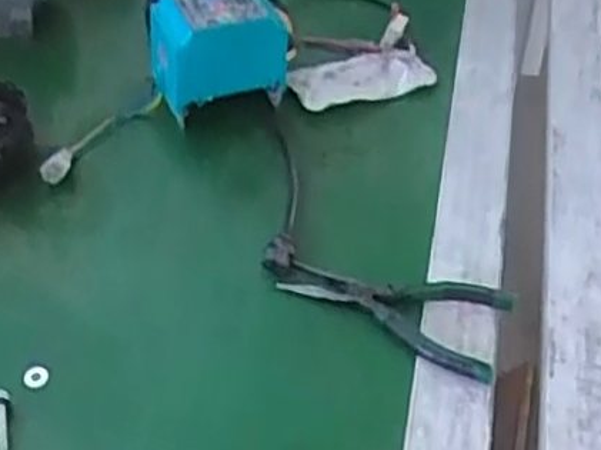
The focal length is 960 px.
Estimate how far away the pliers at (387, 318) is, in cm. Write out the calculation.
Edge pixels: (280, 282), (511, 307)
Actual size across the view ≈ 19.6 cm
Size in pixels = √((511 − 280)² + (307 − 282)²) = 232 px
Distance from the camera = focal length × actual size / size in pixels = 960 × 19.6 / 232 = 81.1 cm
